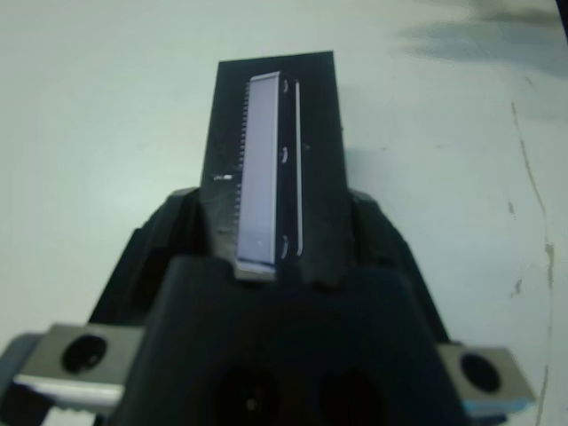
From the viewpoint of this photo, the point at x=302, y=213 is 9 centimeters away.
From the viewpoint of this photo, the lid seen at x=271, y=161 is 10 centimeters away.
From the viewpoint of this photo, the point at x=246, y=39 is 22 centimeters away.
From the viewpoint of this photo, the point at x=414, y=241 is 17 centimeters away.
